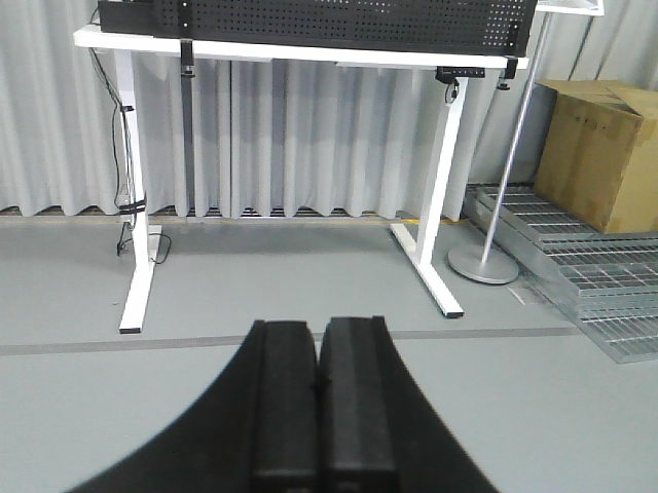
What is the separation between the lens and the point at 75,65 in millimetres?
1876

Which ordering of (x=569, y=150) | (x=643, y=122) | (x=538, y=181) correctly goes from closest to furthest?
(x=643, y=122), (x=569, y=150), (x=538, y=181)

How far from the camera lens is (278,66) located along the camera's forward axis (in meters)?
1.969

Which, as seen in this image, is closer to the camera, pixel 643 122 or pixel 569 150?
pixel 643 122

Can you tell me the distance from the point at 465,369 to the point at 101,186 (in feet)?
5.104

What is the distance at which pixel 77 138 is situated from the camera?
202.0cm

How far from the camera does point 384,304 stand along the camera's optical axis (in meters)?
1.746

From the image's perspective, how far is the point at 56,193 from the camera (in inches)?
81.76

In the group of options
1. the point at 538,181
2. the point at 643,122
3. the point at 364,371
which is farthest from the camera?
the point at 538,181

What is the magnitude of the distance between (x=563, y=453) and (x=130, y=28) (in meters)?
1.463

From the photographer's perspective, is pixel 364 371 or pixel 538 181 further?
pixel 538 181

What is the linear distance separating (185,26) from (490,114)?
1.586 m

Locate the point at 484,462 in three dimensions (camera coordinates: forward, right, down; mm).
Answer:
(1179, 388, 551)

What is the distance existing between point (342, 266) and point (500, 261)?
0.643m

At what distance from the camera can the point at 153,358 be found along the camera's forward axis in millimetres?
1418

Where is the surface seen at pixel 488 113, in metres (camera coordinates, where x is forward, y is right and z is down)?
(2.343, 0.794, -0.509)

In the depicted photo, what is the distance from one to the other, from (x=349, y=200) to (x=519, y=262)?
2.485 ft

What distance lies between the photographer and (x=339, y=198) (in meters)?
2.308

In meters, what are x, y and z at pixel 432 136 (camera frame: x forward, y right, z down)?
(2.198, 0.502, -0.381)

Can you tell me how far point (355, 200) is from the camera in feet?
7.469

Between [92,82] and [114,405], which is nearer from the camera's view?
[114,405]

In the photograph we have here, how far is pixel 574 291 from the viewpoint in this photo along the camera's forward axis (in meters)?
1.733

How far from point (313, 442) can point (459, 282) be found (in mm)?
1915
